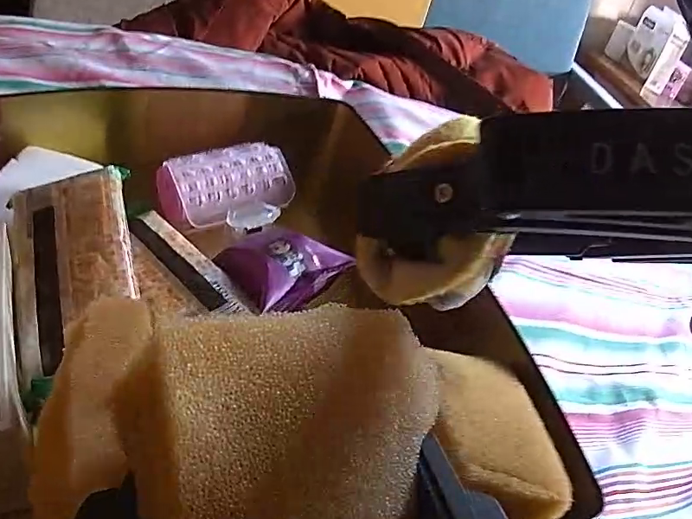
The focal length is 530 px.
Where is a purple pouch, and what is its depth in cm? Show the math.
Location: (279, 266)
Endpoints: (259, 232), (315, 296)
Span in pixels = sqrt((315 - 259)^2 + (296 - 232)^2) = 85 px
Actual span ≈ 3.9 cm
Depth = focal length * actual span / span in pixels = 530 * 3.9 / 85 = 24.3 cm
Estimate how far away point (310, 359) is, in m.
0.104
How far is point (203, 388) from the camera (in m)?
0.092
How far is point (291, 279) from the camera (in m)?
0.227
